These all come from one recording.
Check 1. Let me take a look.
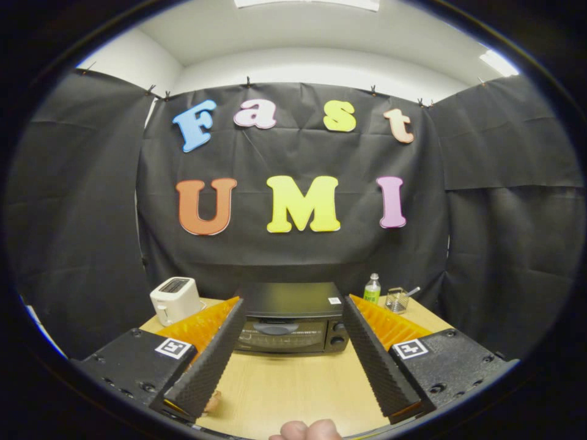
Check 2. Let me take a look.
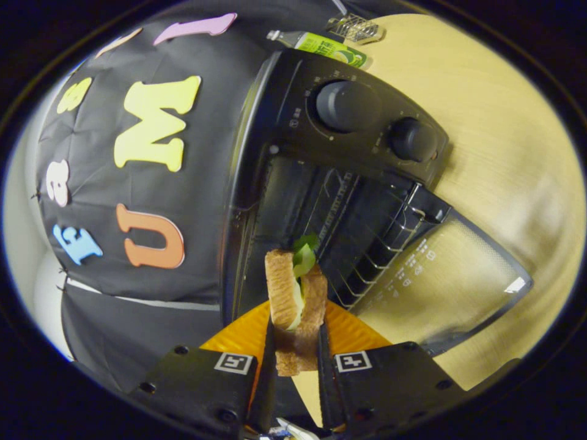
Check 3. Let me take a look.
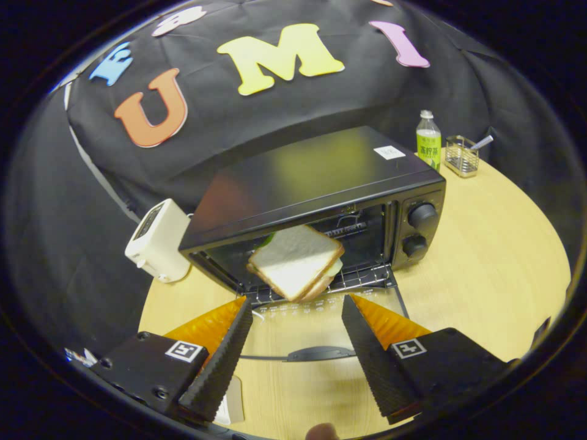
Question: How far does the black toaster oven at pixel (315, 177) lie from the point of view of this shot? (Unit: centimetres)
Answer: 21.2

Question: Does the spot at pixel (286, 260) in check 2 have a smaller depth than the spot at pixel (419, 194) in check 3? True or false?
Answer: true

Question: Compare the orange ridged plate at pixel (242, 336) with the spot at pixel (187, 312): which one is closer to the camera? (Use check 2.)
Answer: orange ridged plate at pixel (242, 336)

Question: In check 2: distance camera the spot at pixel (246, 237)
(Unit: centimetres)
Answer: 11.9

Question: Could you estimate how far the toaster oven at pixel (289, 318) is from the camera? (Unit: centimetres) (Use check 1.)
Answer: 38.5

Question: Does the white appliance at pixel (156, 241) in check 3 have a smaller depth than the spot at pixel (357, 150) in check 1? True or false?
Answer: true

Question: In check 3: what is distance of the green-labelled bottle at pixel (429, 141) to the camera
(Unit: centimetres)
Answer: 30.8

